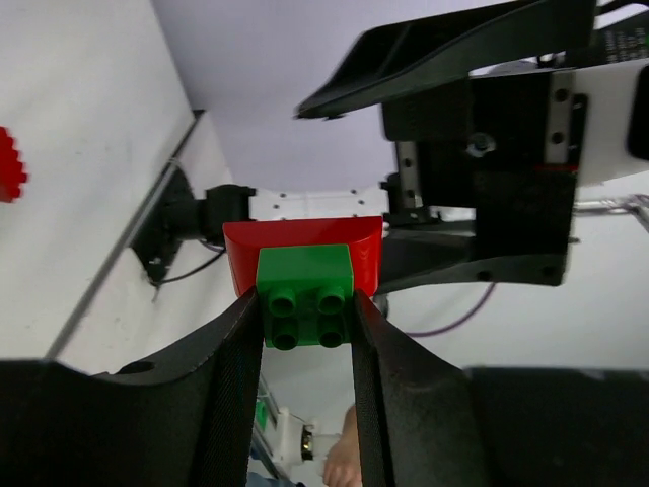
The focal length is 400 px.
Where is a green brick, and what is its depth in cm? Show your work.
Position in the image: (305, 283)
Edge pixels: (303, 247), (308, 345)
Size in the image = sqrt((308 - 303)^2 + (345 - 247)^2) = 98 px
True size ≈ 3.4 cm
Distance from the camera = focal length * true size / size in the image = 400 * 3.4 / 98 = 13.9 cm
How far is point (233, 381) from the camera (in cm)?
9.6
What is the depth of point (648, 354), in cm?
127.0
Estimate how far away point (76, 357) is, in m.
0.41
